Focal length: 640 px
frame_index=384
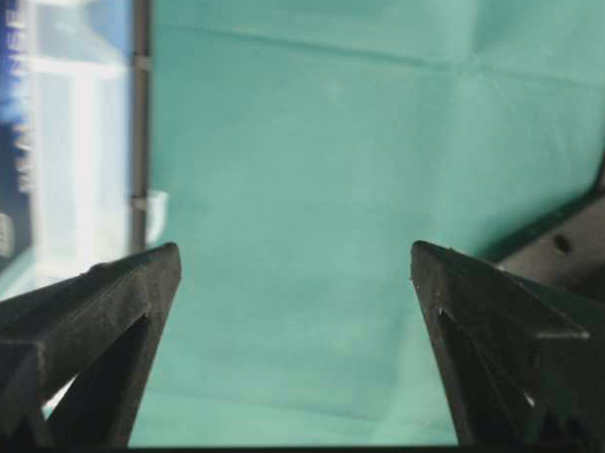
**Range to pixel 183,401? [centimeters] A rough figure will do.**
44

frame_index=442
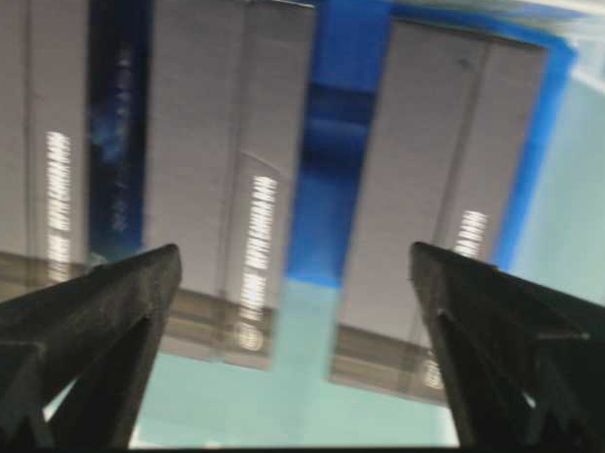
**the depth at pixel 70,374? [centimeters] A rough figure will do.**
10

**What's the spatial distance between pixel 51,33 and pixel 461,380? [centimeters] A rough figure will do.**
18

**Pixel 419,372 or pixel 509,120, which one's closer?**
pixel 509,120

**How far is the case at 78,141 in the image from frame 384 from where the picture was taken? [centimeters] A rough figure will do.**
20

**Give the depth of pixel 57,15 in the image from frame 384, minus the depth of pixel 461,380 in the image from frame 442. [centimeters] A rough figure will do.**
6

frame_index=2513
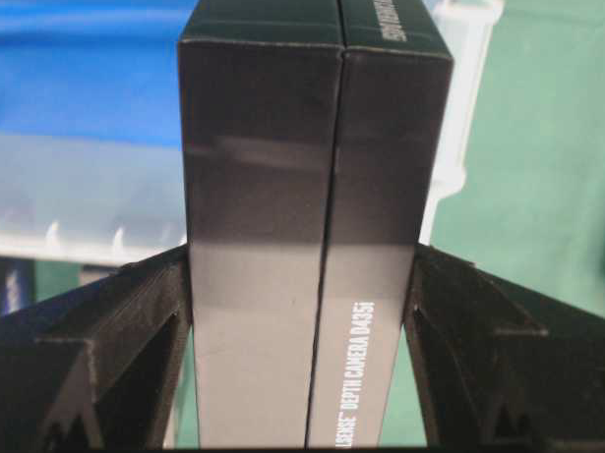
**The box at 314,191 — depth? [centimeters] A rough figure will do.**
12

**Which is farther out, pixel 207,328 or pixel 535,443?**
pixel 207,328

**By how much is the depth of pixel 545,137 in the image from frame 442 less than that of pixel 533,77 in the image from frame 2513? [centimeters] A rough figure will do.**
13

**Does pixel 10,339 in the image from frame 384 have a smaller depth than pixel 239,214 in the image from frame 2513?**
Yep.

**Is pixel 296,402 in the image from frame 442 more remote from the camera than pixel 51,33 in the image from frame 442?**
Yep.

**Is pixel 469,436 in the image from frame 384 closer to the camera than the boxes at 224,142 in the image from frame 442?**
Yep.

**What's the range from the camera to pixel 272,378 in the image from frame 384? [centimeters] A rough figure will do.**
43

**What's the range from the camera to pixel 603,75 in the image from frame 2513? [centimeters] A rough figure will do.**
44

